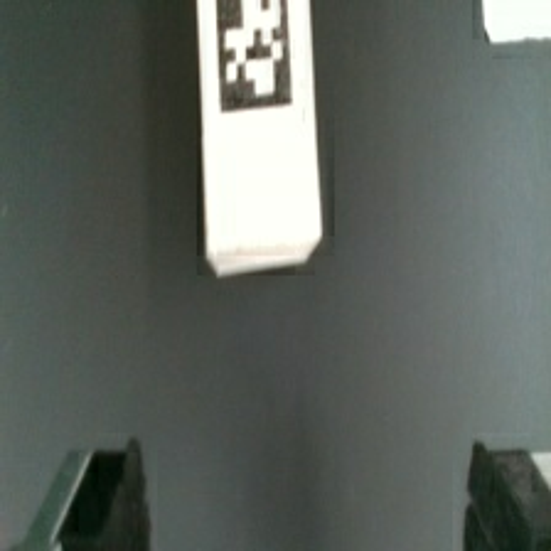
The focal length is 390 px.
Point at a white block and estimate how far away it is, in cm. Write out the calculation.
Pixel: (261, 185)
Edge pixels: (202, 138), (315, 134)
Span in pixels = √((315 − 202)² + (138 − 134)²) = 113 px
Actual span ≈ 3.0 cm
Distance from the camera = focal length × actual span ÷ span in pixels = 390 × 3.0 ÷ 113 = 10.4 cm
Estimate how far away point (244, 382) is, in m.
0.129
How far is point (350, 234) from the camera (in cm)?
13.4
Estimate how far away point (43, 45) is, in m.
0.132
